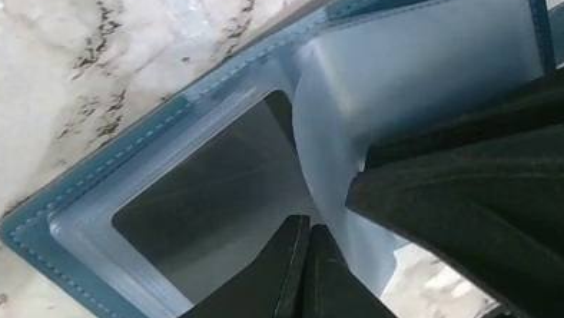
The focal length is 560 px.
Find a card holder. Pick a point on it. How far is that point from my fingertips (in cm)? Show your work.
Where the fingertips would meet: at (304, 238), depth ~ 14.9 cm
Card holder: at (168, 211), depth ~ 14.5 cm
Forward = object depth - fingertip depth = 14.5 - 14.9 = -0.4 cm
Right of the fingertips ~ -3.5 cm
Down from the fingertips ~ -0.7 cm
Straight-line distance = sqrt(forward**2 + right**2 + down**2) = sqrt((-0.4)**2 + (-3.5)**2 + (-0.7)**2) = 3.6 cm
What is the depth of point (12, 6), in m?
0.117
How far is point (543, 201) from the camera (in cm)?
12.9
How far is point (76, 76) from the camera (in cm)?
13.0
